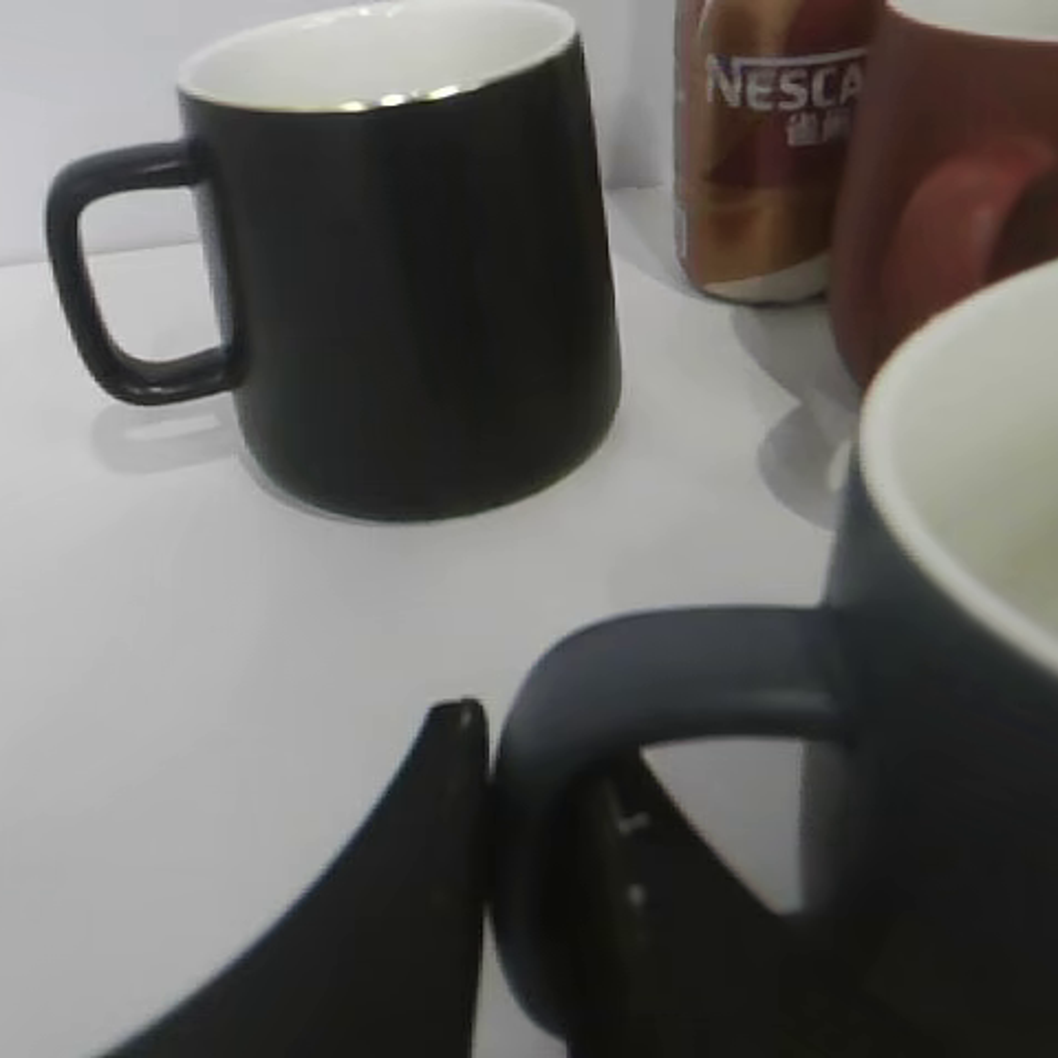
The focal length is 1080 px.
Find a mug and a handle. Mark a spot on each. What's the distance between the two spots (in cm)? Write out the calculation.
Mug: at (391, 159), depth ≈ 18.8 cm
Handle: at (155, 166), depth ≈ 21.1 cm
Difference across the image ≈ 4.8 cm
Depth difference = 21.1 - 18.8 = 2.3 cm
Total distance = √(difference across the image² + depth difference²) = √(4.8² + 2.3²) = 5.3 cm
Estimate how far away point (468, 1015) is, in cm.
7.8
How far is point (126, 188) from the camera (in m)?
0.21
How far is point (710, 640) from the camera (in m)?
0.09
